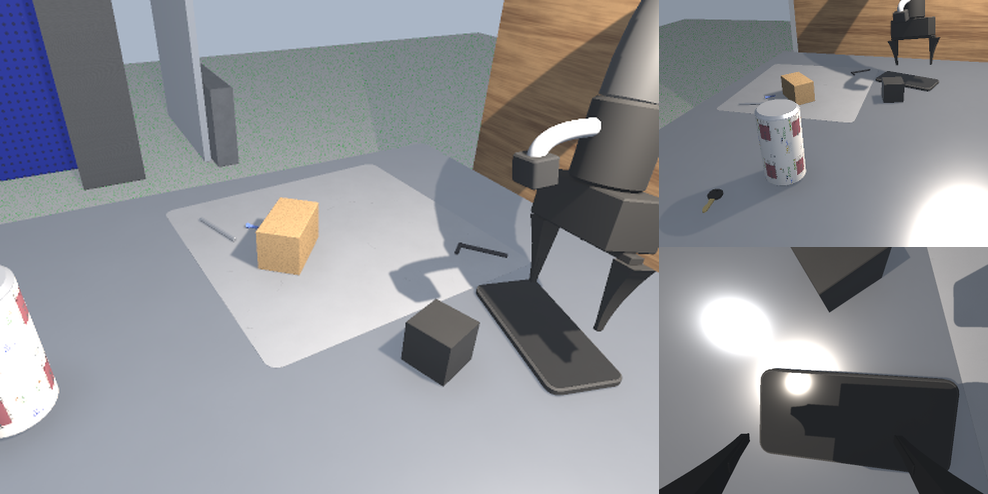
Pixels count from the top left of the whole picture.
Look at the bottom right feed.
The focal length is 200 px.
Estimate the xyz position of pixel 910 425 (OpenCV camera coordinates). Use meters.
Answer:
(0.064, 0.040, 0.147)

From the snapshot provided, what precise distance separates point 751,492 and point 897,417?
0.15 meters

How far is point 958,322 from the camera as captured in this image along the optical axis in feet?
0.48

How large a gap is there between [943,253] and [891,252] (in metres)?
0.04

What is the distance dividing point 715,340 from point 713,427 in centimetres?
7.9

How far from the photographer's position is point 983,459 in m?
0.15

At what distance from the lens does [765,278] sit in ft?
0.55

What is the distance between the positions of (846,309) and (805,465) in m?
0.13

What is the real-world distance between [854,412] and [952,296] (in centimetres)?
10.9

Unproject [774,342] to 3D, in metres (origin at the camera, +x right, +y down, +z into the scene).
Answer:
(-0.041, -0.023, 0.168)

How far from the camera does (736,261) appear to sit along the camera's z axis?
169 millimetres

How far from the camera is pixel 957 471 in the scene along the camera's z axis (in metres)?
0.15

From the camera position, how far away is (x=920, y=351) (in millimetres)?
151

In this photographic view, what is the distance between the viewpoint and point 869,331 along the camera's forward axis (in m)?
0.16

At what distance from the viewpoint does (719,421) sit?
0.18 meters

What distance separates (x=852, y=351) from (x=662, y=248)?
18.9 centimetres

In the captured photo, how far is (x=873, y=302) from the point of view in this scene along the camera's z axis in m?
0.15

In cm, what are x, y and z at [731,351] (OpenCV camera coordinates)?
(-8.0, -1.6, 17.5)
